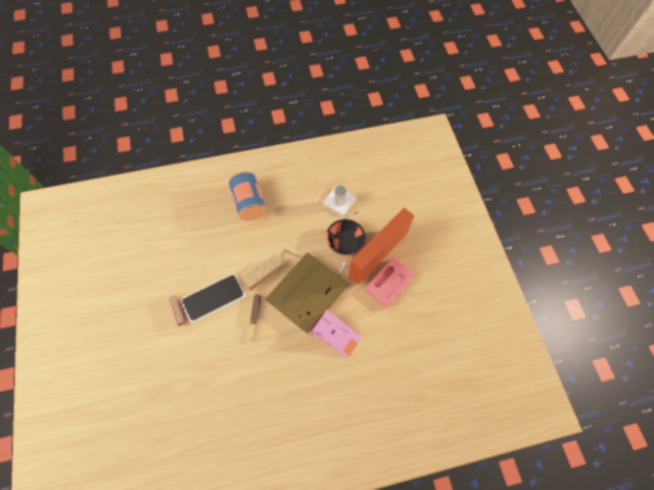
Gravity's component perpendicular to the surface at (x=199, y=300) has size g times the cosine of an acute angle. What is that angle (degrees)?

Around 0°.

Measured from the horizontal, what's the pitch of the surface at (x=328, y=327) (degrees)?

Around 24°.

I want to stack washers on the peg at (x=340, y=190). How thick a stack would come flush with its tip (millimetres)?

Around 57 millimetres.

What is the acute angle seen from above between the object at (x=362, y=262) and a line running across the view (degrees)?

Around 47°.

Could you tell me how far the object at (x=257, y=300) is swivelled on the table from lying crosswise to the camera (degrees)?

Around 85°.

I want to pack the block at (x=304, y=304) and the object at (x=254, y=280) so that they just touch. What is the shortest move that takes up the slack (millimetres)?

Around 25 millimetres.

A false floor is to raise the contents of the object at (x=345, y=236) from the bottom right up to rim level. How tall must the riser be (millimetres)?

Around 32 millimetres.

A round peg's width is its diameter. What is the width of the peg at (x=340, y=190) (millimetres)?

Around 31 millimetres.

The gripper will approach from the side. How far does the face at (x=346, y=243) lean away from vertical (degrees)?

Around 90°.

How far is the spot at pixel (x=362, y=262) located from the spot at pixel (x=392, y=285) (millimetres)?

Around 130 millimetres.

